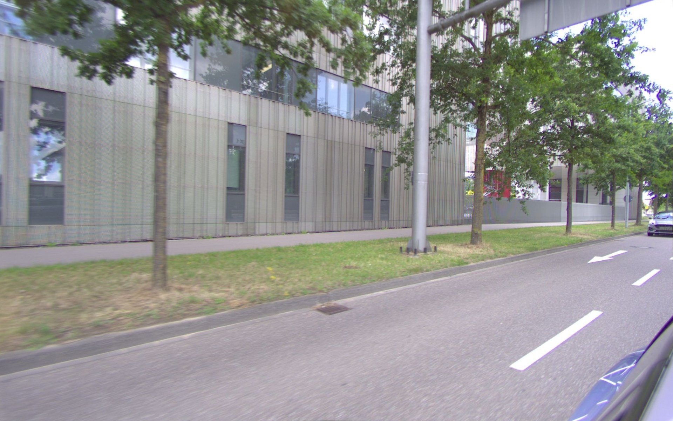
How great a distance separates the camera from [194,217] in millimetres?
12404

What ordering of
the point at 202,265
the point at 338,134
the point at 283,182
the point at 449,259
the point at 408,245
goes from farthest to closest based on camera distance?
the point at 338,134 → the point at 283,182 → the point at 408,245 → the point at 449,259 → the point at 202,265

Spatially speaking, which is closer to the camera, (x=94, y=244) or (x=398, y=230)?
(x=94, y=244)

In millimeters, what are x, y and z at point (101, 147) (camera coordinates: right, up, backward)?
(-7001, 1723, -10543)

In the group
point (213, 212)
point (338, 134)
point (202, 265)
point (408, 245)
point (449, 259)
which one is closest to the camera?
point (202, 265)

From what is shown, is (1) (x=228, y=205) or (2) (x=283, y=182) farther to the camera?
(2) (x=283, y=182)

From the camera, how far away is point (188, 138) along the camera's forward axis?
12.2 metres

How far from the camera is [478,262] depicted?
29.4 ft

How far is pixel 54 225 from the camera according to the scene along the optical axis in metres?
9.87

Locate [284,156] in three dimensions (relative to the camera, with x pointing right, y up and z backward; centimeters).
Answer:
(-230, 232, -1677)

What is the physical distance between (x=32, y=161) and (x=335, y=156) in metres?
11.1

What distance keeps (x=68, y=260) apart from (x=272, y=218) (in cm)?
744

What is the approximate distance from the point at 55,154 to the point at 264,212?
689 centimetres

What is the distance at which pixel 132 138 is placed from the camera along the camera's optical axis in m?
11.1

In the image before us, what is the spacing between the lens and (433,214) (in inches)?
866

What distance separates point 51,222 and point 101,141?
261 centimetres

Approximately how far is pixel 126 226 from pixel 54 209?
185 centimetres

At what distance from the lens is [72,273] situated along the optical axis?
21.8 feet

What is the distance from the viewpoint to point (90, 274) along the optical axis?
6667mm

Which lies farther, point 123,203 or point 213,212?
point 213,212

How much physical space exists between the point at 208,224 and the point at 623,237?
21.8 metres

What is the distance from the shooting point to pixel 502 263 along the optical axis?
9.67m

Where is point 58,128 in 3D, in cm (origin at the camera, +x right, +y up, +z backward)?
(-787, 215, -1001)
